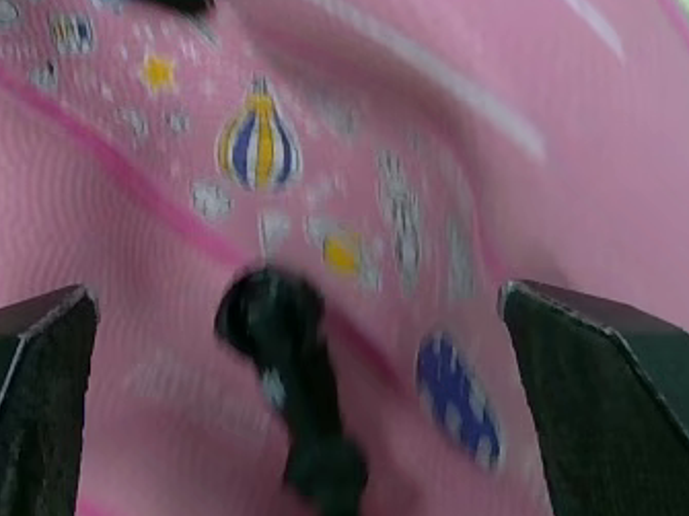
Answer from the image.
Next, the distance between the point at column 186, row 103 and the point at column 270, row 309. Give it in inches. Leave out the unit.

1.8

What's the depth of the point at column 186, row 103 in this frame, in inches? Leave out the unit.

6.4

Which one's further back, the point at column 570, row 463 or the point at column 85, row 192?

point at column 85, row 192

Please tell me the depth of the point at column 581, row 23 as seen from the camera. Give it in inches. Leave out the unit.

4.7

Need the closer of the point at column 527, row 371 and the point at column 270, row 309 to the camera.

point at column 527, row 371

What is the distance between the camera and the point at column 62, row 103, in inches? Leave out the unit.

6.3

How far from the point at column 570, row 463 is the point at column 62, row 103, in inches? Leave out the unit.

4.7

